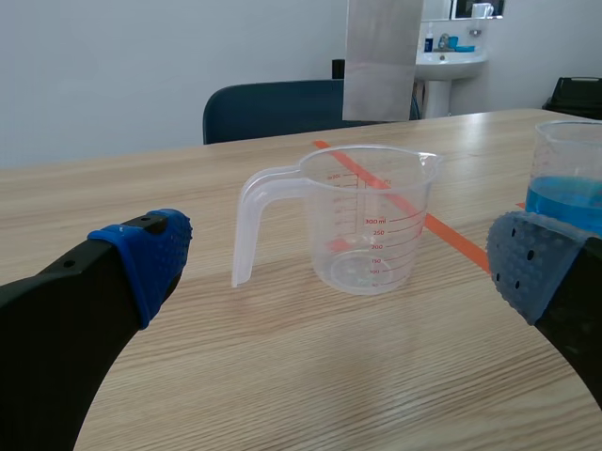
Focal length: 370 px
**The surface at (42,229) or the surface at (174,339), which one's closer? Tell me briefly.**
It looks like the surface at (174,339) is nearer.

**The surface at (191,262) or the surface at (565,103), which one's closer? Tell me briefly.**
It looks like the surface at (191,262) is nearer.

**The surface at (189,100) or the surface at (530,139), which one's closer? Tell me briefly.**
It looks like the surface at (530,139) is nearer.

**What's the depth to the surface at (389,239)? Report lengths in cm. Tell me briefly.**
Roughly 23cm from the viewpoint.

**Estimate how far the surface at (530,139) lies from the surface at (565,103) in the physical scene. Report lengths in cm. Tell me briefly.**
Close to 204cm.

